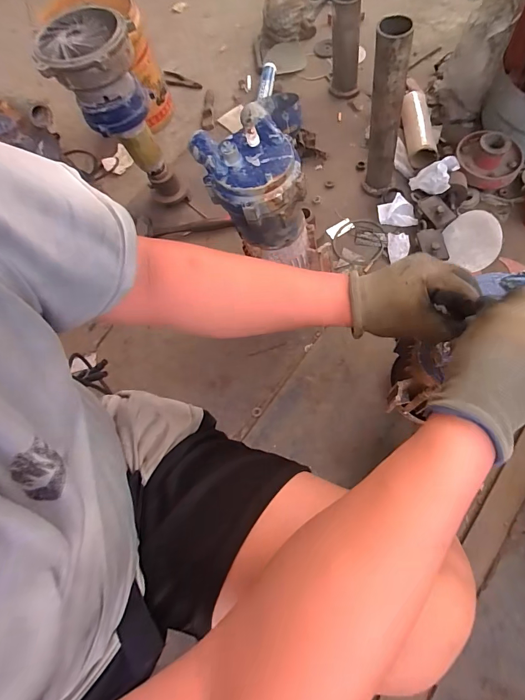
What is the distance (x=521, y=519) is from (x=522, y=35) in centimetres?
115.3

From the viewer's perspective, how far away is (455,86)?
3.339 ft

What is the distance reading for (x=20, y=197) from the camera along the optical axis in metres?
0.28

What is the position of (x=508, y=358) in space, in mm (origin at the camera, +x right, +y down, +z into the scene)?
(181, 4, 245)

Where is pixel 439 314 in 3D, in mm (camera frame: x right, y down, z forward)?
(182, -38, 346)

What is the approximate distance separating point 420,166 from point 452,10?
805mm

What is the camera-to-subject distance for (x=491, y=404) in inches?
9.55

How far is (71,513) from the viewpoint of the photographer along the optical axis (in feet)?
1.07

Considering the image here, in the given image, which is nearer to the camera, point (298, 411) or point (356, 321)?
point (356, 321)

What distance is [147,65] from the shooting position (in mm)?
1178

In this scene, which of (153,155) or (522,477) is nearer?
(522,477)

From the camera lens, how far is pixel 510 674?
0.70m

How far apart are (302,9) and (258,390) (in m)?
1.45

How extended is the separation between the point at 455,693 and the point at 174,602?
27.10 inches

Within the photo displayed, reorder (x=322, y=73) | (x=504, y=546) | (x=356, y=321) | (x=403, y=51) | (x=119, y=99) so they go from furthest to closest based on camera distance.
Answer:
(x=322, y=73) → (x=119, y=99) → (x=504, y=546) → (x=403, y=51) → (x=356, y=321)

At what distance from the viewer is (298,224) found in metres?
0.72

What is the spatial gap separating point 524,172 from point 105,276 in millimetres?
1209

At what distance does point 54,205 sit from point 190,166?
1.06m

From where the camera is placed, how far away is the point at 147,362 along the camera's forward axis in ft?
3.45

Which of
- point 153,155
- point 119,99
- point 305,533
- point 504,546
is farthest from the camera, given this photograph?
point 153,155

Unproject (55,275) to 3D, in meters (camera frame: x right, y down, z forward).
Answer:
(-0.150, -0.060, 0.302)

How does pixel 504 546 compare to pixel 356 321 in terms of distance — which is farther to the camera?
pixel 504 546

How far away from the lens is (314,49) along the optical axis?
135.1cm
